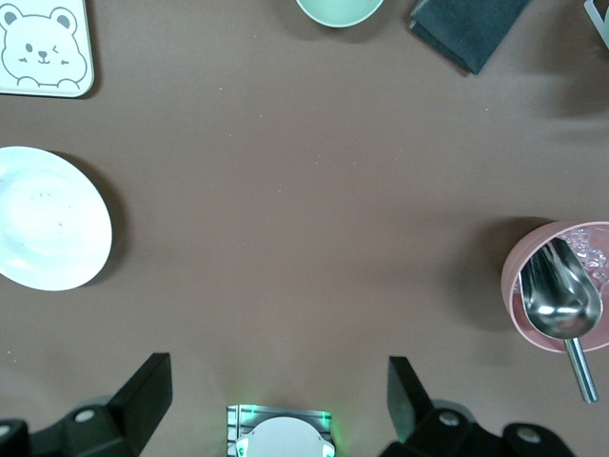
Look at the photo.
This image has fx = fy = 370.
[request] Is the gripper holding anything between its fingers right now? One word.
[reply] No
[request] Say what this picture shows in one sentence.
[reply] A wrist or gripper camera looks down at a brownish-grey surface with a white plate, a pink container holding a metal spoon, a folded dark cloth and a few other items around the edges.
[request] How big is the depth gap between the point at x=512, y=380 and the point at x=399, y=208?
[reply] 9.2 cm farther.
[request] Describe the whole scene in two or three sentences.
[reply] The view looks down on a mostly clear brownish-grey surface, with a white round plate on the left and a white item with a bear drawing in the top left corner. A mint green round item and a folded dark teal cloth sit along the top edge, and a pink container with a shiny metal spoon resting in it is on the right. Two black gripper fingers and a white device with a green glow show at the bottom.
